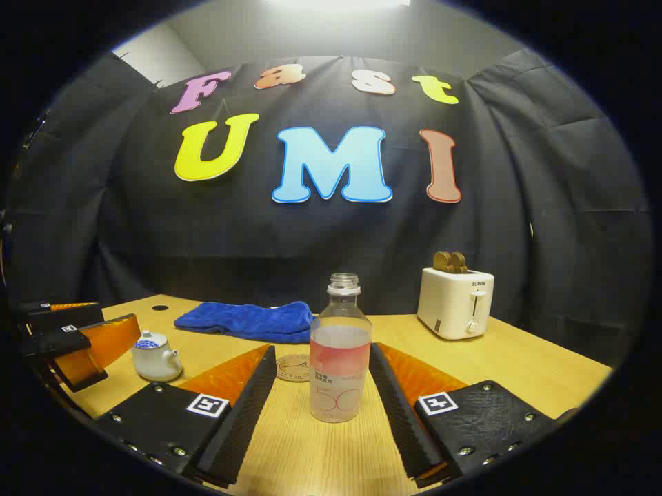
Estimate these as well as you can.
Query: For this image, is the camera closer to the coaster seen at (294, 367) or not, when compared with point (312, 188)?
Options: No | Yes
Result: Yes
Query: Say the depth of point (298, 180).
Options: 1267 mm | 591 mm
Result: 591 mm
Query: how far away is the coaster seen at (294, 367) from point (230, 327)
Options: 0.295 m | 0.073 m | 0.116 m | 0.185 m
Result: 0.185 m
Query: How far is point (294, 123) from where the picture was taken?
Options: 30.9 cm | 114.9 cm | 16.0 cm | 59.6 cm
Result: 59.6 cm
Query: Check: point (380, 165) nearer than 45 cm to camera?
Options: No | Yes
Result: No
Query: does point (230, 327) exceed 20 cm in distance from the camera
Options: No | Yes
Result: Yes
